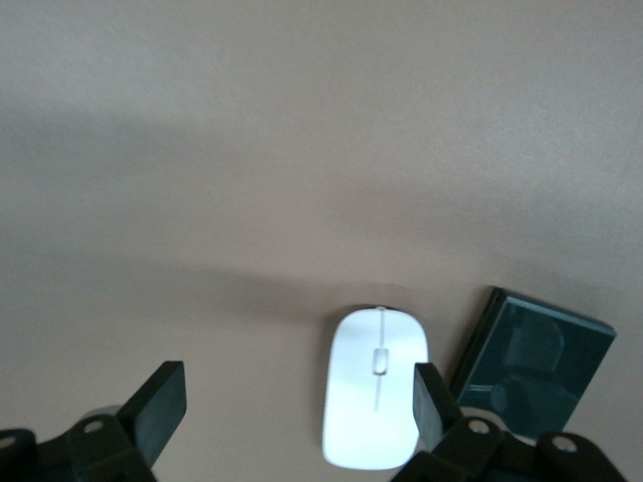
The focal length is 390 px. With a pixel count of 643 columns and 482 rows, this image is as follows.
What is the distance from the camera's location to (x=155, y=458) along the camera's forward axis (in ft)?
0.41

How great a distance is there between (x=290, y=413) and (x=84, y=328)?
13.8 centimetres

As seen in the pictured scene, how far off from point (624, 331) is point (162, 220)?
284mm

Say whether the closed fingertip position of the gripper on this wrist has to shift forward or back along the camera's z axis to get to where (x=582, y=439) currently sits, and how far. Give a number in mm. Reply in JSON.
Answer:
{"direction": "back", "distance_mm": 62}

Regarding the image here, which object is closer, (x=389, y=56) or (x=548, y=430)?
(x=389, y=56)

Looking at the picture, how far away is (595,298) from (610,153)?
0.09m

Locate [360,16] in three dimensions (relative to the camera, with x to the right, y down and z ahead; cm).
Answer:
(1.8, -11.7, 19.7)

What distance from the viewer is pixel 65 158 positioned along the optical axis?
0.21 m

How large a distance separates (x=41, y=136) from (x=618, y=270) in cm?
33.6

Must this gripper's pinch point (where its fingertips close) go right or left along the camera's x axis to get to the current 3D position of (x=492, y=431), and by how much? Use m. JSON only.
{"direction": "right", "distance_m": 0.057}

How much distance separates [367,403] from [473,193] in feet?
0.43

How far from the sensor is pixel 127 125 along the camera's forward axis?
0.687 ft

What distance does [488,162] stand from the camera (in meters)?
0.21

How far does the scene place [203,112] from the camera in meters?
0.21

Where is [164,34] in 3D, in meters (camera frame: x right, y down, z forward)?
(-0.083, -0.109, 0.199)

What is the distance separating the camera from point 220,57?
202 millimetres

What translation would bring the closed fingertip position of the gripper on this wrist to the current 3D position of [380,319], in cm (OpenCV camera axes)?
(4.2, -2.0, 5.7)

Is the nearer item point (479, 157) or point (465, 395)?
point (479, 157)

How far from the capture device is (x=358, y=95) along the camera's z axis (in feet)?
0.68

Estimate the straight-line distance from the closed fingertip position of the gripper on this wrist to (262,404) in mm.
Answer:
97

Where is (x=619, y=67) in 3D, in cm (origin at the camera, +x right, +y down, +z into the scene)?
(15.4, -9.3, 20.2)

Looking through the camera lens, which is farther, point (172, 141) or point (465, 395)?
point (465, 395)

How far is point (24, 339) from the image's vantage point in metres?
0.24

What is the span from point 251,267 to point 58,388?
0.491ft

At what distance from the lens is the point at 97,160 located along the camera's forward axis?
0.21 m
